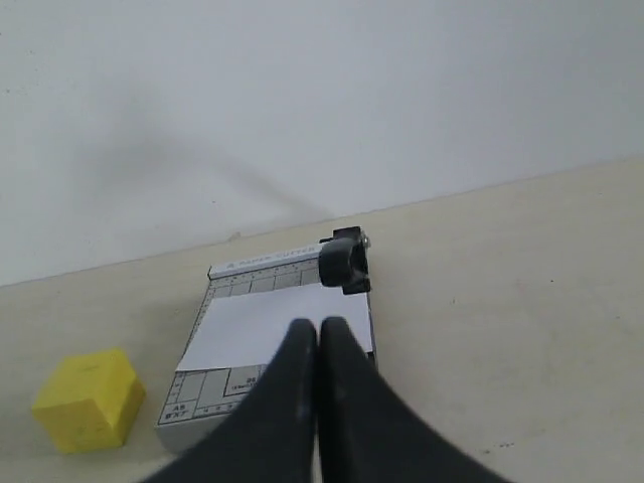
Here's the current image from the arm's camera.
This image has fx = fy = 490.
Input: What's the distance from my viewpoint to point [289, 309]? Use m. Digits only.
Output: 0.493
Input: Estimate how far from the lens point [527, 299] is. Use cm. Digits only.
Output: 47.3
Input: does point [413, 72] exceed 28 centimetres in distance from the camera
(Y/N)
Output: Y.
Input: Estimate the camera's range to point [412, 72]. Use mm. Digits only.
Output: 604
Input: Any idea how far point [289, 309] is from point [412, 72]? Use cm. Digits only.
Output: 32.3
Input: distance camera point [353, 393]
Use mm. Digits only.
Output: 83
